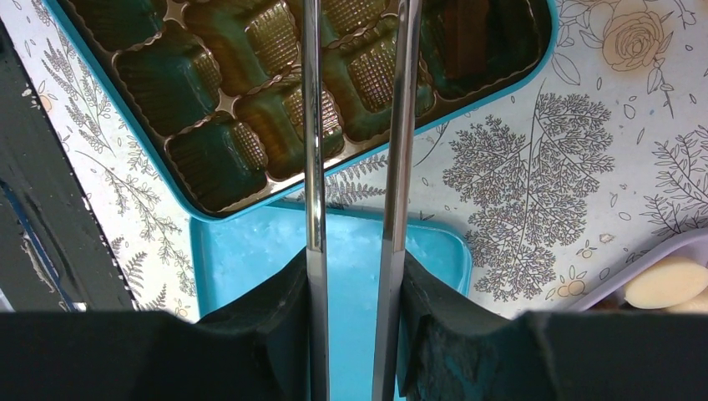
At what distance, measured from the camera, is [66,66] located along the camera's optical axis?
223mm

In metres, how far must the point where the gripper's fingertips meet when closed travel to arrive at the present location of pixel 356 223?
0.079

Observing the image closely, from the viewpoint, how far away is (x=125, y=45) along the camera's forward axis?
0.546 feet

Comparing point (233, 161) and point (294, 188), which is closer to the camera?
point (294, 188)

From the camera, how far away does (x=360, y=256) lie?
23.7 centimetres

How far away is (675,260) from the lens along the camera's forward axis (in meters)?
0.194

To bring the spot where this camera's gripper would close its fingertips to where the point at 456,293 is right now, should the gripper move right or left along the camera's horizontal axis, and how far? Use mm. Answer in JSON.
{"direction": "right", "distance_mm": 25}

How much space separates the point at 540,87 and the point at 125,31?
20.6cm

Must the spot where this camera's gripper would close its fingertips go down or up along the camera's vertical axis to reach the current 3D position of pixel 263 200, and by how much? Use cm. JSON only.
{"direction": "up", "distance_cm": 2.0}

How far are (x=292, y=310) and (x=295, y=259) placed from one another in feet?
0.136

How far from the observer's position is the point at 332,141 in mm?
174

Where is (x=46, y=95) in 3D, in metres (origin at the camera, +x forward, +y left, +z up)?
(0.232, 0.202, 0.071)

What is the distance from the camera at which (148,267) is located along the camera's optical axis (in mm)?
273

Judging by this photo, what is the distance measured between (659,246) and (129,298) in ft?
1.201

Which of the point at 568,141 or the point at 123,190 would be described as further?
the point at 123,190

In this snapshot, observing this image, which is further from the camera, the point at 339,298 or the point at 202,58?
the point at 339,298

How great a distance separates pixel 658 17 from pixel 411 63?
0.156 m

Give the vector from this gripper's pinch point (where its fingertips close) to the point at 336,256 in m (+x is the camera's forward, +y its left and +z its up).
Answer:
(0.090, 0.013, -0.016)

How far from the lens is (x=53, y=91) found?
0.756 feet

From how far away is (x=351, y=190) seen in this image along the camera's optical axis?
0.224 metres

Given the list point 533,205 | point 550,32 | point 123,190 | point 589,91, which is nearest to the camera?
point 550,32

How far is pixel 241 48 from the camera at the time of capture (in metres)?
0.186

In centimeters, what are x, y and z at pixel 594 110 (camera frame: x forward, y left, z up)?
(18.6, -12.3, 4.9)

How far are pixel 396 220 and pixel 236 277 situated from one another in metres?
0.195

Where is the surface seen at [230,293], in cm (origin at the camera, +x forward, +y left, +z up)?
(26.7, 9.4, -6.6)

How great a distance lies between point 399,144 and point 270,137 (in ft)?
0.399

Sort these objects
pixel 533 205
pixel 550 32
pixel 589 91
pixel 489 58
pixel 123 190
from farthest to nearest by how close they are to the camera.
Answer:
pixel 123 190
pixel 533 205
pixel 589 91
pixel 489 58
pixel 550 32
